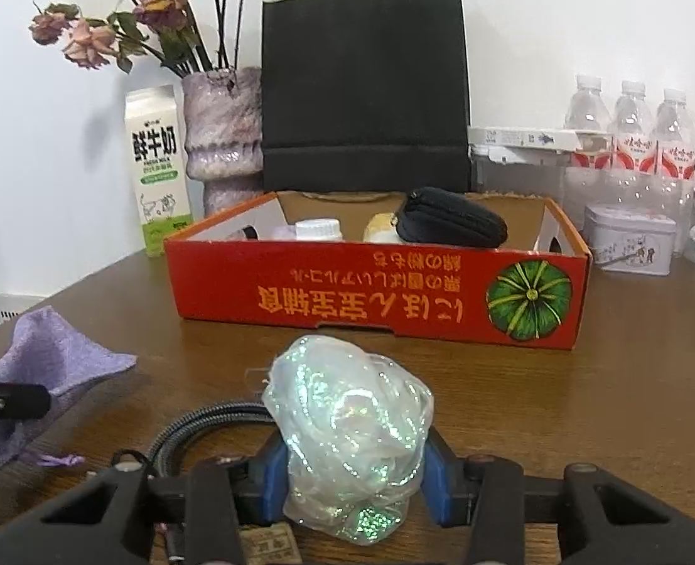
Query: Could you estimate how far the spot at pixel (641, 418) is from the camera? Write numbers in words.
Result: twenty-two centimetres
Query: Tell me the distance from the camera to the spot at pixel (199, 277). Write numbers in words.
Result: thirty-seven centimetres
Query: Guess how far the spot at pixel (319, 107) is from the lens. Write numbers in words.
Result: fifty-three centimetres
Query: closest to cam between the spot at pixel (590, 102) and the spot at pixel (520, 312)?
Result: the spot at pixel (520, 312)
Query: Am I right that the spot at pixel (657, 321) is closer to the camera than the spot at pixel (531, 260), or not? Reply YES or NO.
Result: NO
